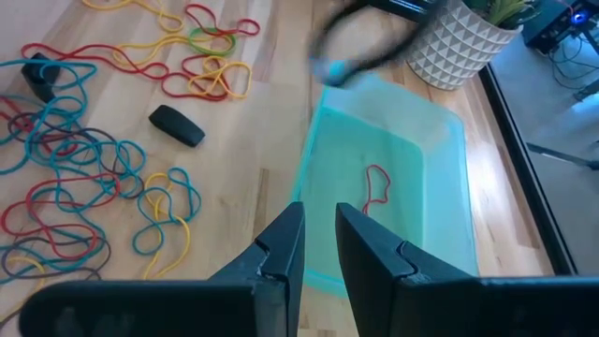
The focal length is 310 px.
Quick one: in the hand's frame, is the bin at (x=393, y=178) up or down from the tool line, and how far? down 9.6 cm
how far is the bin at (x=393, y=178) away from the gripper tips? about 30.3 cm
